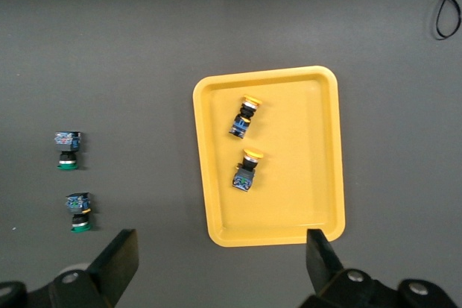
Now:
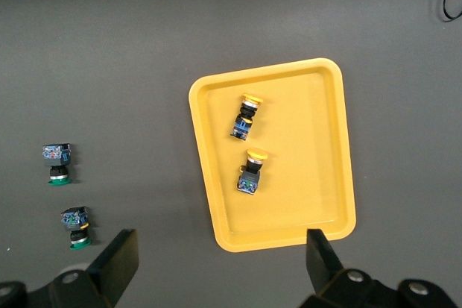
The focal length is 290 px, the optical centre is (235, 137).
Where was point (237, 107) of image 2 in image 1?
[237, 107]
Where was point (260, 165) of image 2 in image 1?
[255, 164]
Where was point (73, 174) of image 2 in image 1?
[80, 161]
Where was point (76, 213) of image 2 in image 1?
[79, 198]
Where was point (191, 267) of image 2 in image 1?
[183, 259]
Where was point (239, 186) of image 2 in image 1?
[234, 183]
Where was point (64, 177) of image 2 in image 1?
[72, 162]
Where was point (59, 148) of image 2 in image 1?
[70, 134]
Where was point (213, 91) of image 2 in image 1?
[216, 91]
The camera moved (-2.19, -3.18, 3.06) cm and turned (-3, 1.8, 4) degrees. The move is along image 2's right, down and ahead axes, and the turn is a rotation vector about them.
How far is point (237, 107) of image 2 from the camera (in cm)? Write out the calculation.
Same point in image 1: (237, 107)
Lens distortion: small
Corrected for the turn = (237, 107) rotated by (3, -1.8, -4) degrees = (225, 92)
Disparity in y = 92 - 107 = -15 px
Pixels from centre = 92 - 137 = -45 px
Depth = (focal length * move down - pixels from centre * move ahead) / disparity = (290 * (-3.18) - (-45) * 3.06) / (-15) = (-922.2 - (-137.7)) / (-15) = -784.5 / (-15) = 52.3 cm
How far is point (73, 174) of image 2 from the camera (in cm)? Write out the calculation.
Same point in image 1: (80, 161)
Lens distortion: small
Corrected for the turn = (80, 161) rotated by (3, -1.8, -4) degrees = (70, 157)
Disparity in y = 157 - 174 = -17 px
Pixels from centre = 157 - 137 = 20 px
Depth = (focal length * move down - pixels from centre * move ahead) / disparity = (290 * (-3.18) - 20 * 3.06) / (-17) = (-922.2 - 61.2) / (-17) = -983.4 / (-17) = 57.8 cm
